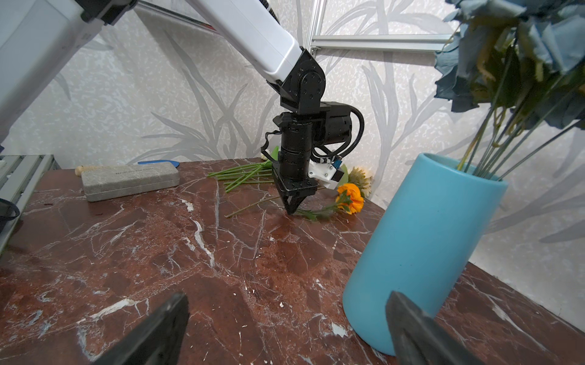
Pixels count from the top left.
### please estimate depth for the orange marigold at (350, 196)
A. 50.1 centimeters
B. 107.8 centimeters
A.

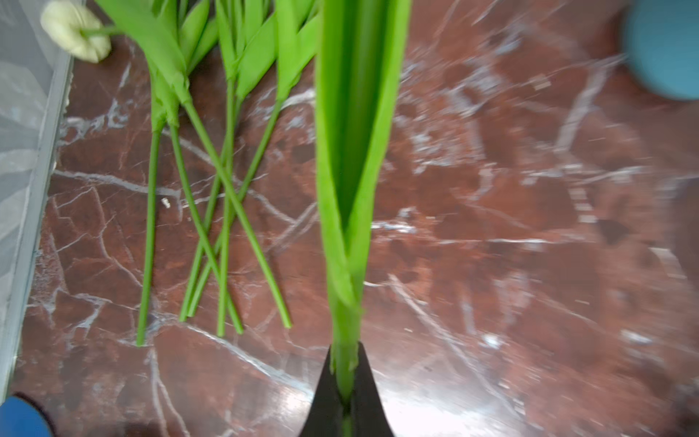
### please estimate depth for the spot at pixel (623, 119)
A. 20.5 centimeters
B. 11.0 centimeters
A.

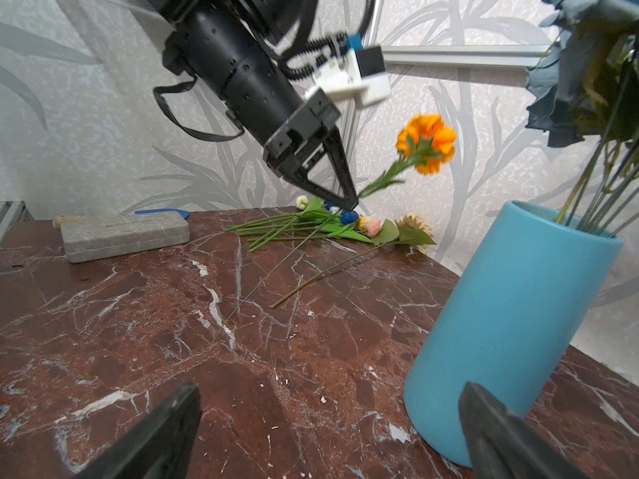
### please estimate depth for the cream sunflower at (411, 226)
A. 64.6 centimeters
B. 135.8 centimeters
A.

